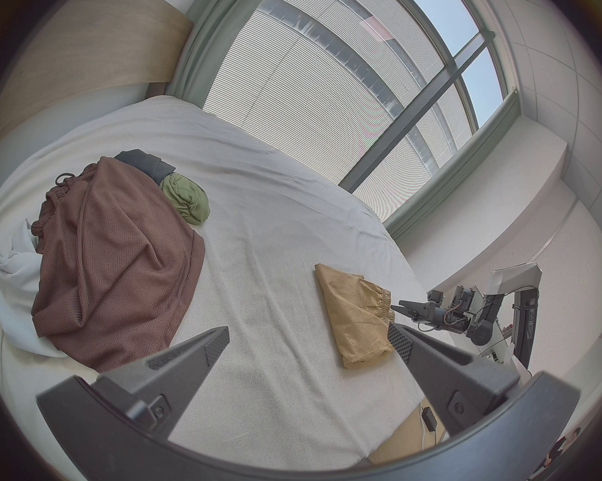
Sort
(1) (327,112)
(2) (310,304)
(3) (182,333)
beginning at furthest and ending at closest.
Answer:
(1) (327,112), (2) (310,304), (3) (182,333)

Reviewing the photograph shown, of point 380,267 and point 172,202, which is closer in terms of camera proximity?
point 172,202

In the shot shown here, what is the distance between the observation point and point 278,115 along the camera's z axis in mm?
1045

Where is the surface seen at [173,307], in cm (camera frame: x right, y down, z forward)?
(-17.5, 9.1, 19.0)

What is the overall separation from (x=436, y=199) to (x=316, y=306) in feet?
6.76

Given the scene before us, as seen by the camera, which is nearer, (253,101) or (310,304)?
(310,304)

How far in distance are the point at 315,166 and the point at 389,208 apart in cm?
101.0

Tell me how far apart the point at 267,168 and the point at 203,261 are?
0.55 meters

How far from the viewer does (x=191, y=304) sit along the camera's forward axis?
22.2 centimetres

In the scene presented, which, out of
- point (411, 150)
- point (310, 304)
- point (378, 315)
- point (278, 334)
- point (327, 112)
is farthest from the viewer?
point (411, 150)

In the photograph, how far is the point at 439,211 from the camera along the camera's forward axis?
170.8 cm

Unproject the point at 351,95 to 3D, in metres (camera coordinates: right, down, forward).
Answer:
(0.374, -1.097, 1.017)

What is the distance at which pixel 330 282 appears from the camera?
0.40 m

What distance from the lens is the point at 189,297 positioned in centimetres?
22.1

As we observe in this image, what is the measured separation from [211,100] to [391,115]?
1.42m

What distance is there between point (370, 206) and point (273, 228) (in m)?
1.55

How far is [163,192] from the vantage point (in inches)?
10.60

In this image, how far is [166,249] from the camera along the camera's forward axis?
21.4 centimetres

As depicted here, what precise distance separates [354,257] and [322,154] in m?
1.06

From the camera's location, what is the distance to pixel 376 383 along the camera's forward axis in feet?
0.98

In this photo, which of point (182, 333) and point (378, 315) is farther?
point (378, 315)

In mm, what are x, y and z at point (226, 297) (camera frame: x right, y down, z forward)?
(-126, 96, 267)

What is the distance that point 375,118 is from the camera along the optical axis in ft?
3.85
